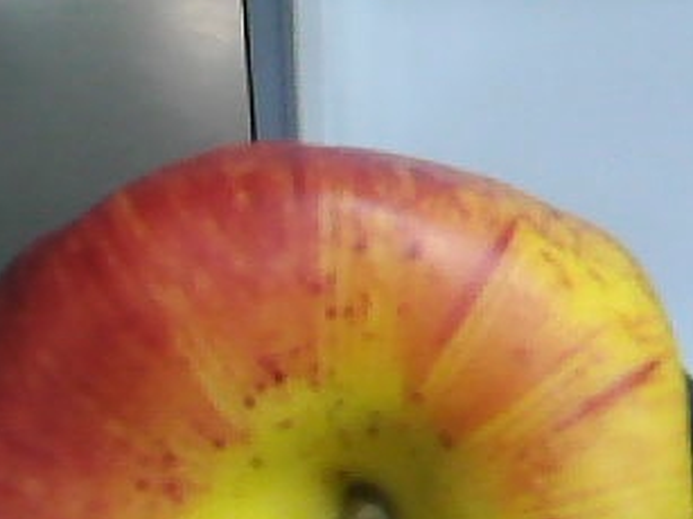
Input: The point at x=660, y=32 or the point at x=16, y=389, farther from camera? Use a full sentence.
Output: Of the point at x=660, y=32 and the point at x=16, y=389, the more remote from the camera is the point at x=660, y=32.
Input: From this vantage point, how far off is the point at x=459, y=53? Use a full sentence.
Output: In this image, the depth of the point at x=459, y=53 is roughly 53.6 cm.
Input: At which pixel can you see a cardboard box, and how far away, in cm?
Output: I can't see the cardboard box here.
